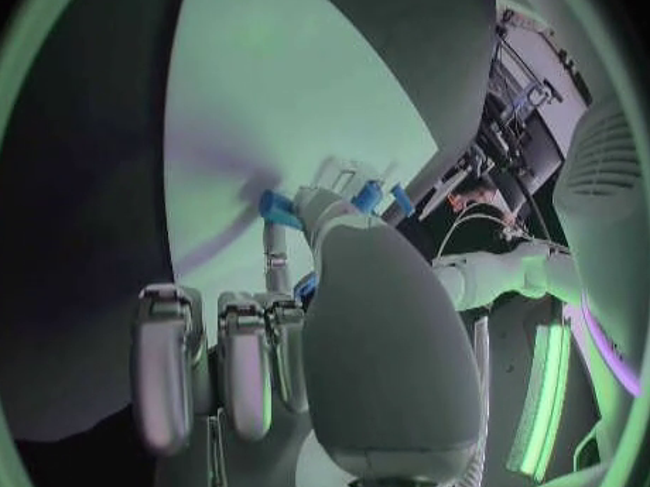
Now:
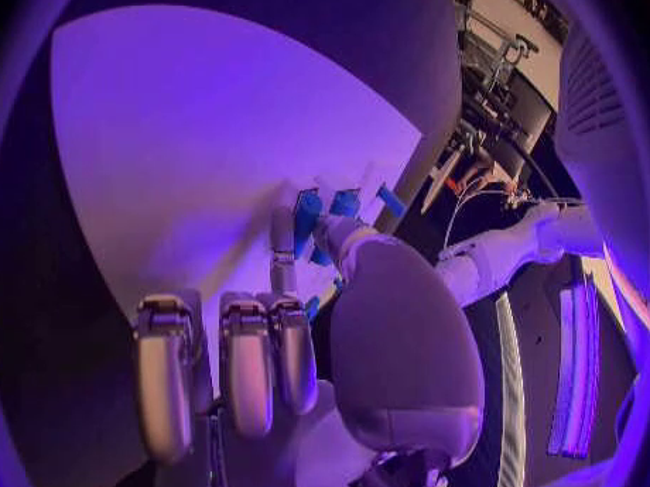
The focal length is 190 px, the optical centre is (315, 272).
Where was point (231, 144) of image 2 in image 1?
[303, 112]
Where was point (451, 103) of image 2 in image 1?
[470, 125]
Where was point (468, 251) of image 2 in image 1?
[459, 266]
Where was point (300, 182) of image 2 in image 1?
[341, 162]
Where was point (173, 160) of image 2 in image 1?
[256, 107]
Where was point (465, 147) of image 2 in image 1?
[472, 169]
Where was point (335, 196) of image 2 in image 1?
[365, 184]
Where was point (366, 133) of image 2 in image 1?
[397, 135]
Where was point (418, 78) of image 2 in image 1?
[448, 100]
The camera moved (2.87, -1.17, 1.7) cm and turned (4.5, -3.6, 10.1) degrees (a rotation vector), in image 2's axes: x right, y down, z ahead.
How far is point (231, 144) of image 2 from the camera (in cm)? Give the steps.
Match in image 1: (303, 112)
Lens distortion: too large to triangulate
Depth: about 8.0 cm
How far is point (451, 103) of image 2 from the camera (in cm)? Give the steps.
Match in image 1: (470, 125)
Lens distortion: too large to triangulate
Depth: about 29.6 cm
